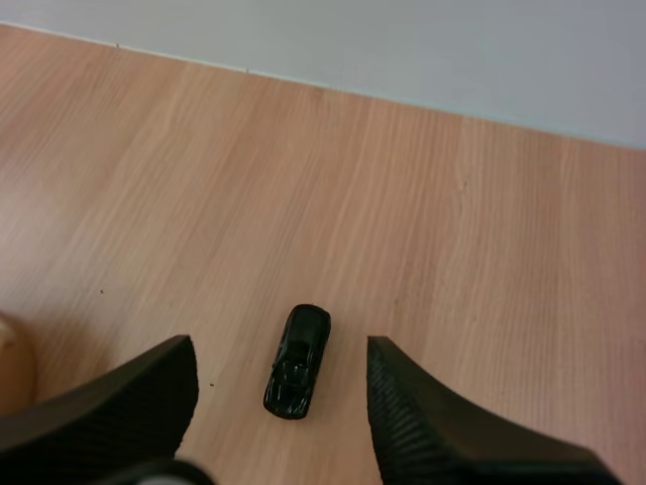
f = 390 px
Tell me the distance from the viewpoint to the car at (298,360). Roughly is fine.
About 9 inches.
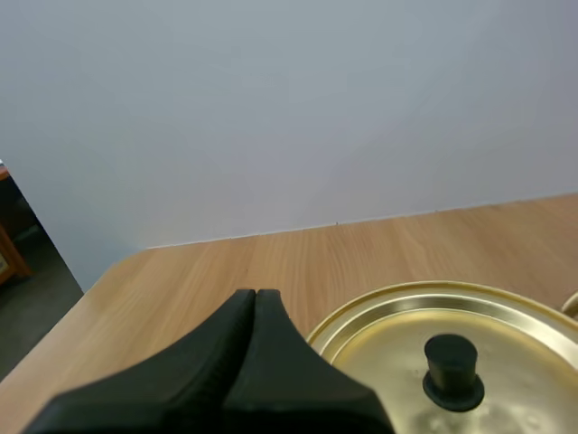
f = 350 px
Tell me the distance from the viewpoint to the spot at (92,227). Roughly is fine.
About 21 inches.
